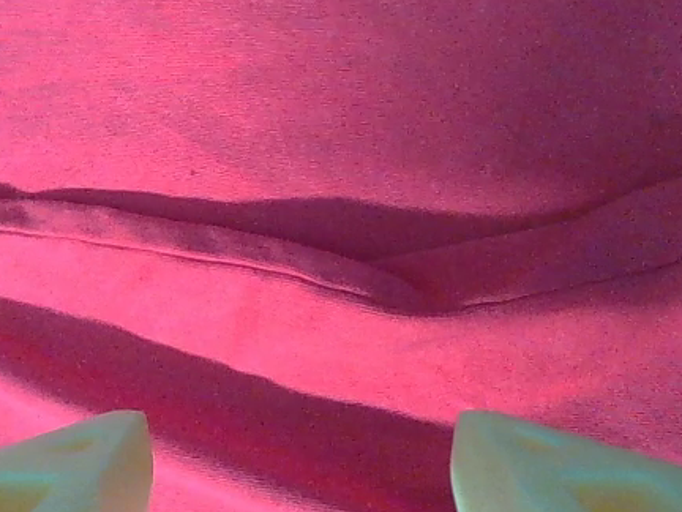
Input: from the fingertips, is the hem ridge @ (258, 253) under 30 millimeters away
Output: No.
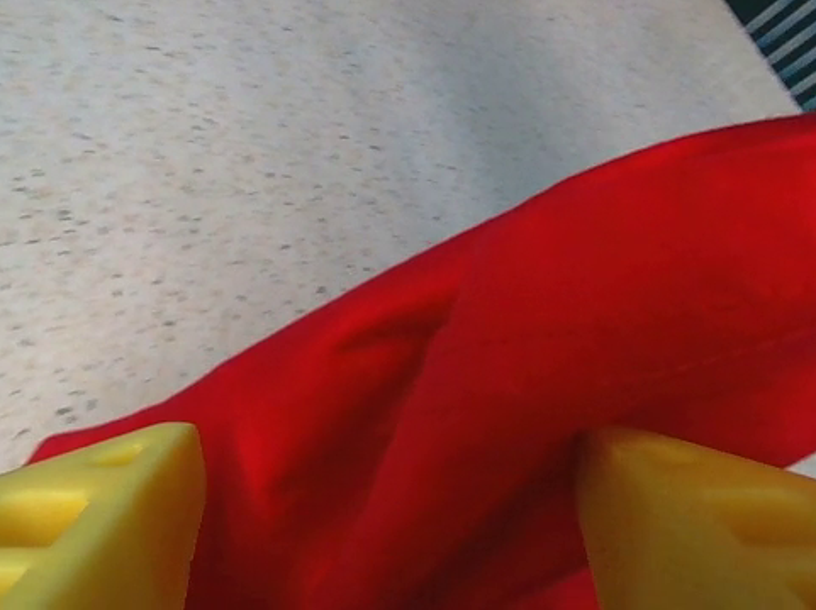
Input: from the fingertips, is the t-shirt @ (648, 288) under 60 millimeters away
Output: Yes.
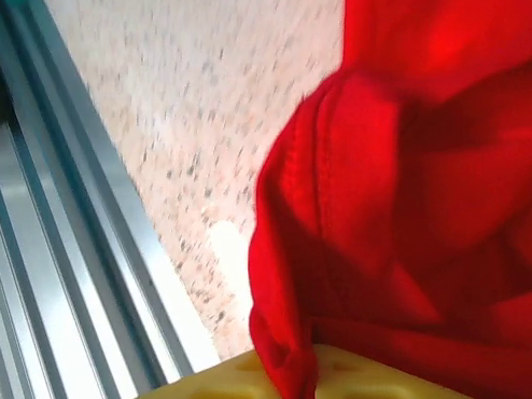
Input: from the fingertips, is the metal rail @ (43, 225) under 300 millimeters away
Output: Yes.
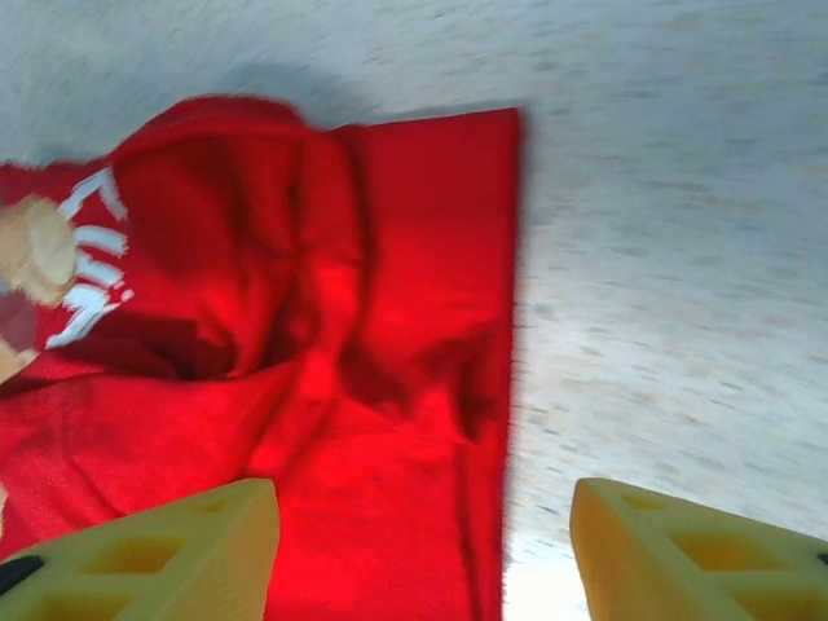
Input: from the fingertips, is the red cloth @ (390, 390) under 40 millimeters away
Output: No.
